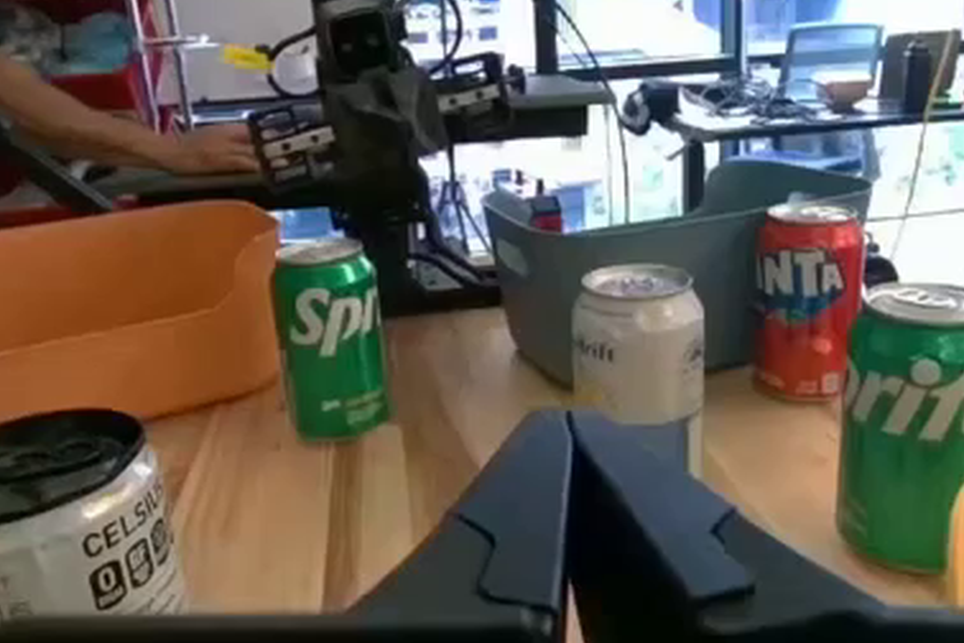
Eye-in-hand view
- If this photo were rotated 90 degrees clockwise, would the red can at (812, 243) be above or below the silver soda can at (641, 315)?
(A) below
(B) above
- A
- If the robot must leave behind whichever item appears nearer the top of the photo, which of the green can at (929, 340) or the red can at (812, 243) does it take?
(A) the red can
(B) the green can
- B
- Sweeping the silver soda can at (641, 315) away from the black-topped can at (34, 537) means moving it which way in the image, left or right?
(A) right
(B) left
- A
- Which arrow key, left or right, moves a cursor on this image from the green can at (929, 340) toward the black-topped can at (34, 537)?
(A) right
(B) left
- B
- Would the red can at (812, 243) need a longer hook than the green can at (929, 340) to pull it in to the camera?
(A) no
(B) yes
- B
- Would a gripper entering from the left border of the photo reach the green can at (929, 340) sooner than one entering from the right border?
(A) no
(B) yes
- A
